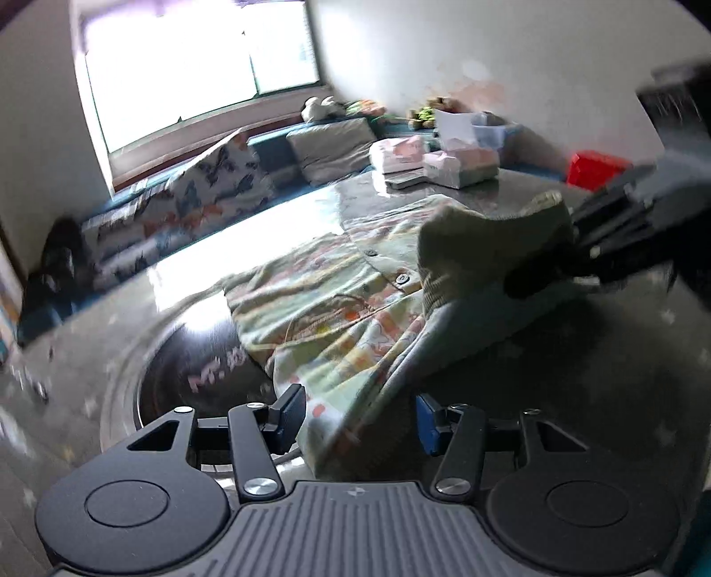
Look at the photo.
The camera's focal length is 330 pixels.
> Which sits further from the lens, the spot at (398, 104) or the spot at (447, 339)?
spot at (398, 104)
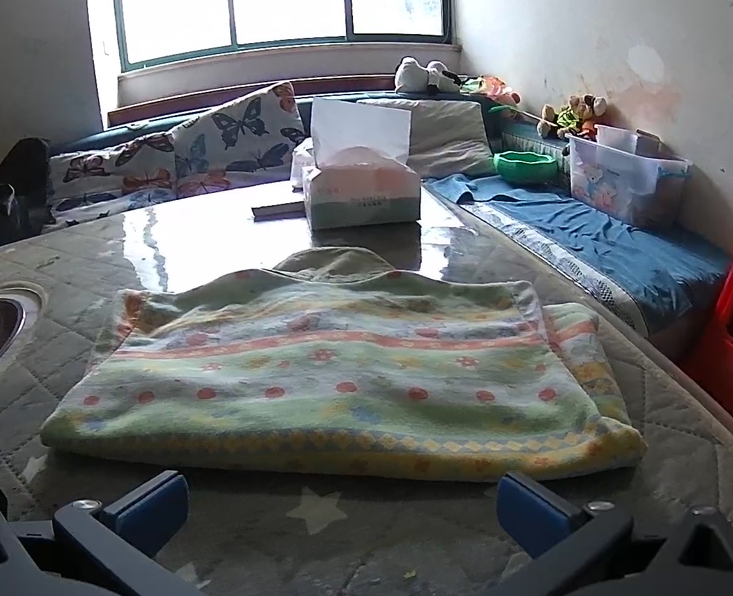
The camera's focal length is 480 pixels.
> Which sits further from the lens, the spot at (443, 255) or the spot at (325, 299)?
spot at (443, 255)
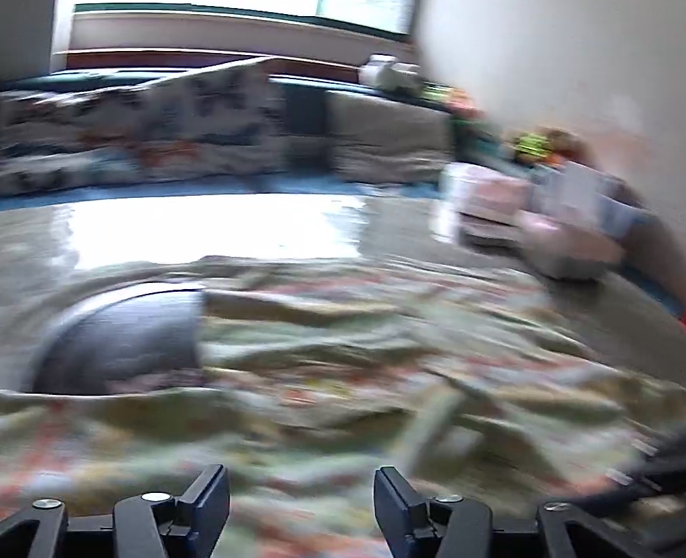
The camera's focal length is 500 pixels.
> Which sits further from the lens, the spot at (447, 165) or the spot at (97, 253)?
spot at (447, 165)
